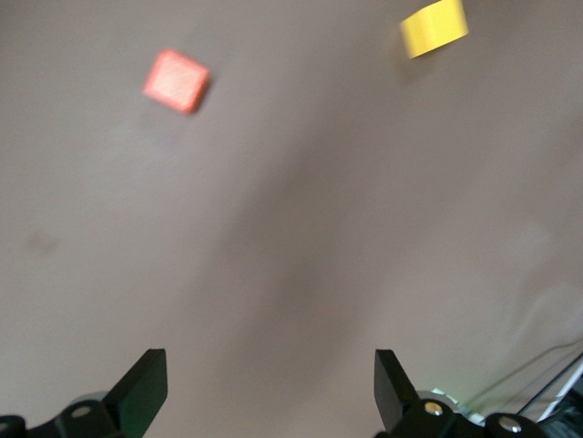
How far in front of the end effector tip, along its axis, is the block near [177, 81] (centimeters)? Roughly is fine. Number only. 25
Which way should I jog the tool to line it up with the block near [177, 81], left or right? left
